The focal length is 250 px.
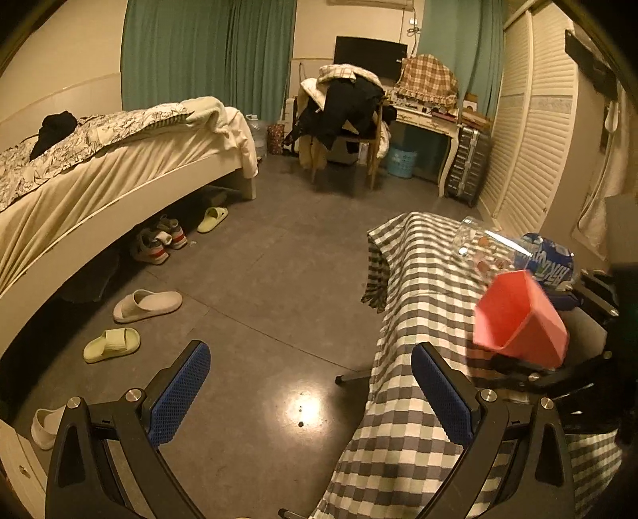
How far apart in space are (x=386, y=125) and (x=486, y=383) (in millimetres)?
1850

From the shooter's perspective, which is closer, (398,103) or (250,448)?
(250,448)

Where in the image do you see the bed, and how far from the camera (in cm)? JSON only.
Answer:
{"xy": [120, 160], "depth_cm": 60.9}

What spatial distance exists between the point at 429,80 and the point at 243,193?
201.4cm

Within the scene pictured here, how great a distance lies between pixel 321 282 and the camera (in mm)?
980

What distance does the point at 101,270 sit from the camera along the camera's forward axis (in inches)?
33.69

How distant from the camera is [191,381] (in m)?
0.086

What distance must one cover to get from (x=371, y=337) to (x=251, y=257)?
2.005 ft

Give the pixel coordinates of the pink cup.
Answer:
(518,319)

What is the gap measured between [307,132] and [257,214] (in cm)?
69.6

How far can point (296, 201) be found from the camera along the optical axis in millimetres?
1532

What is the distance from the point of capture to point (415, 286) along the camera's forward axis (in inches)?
9.01

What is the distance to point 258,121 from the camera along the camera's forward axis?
216.0 cm

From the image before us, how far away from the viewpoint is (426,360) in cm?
9.4

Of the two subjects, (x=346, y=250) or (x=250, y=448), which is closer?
(x=250, y=448)

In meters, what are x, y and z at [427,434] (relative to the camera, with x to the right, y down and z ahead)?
(0.076, 0.105, 0.121)

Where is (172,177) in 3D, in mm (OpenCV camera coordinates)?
(-584, -405, 870)

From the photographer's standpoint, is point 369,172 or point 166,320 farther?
point 369,172

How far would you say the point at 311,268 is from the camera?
1.042 m
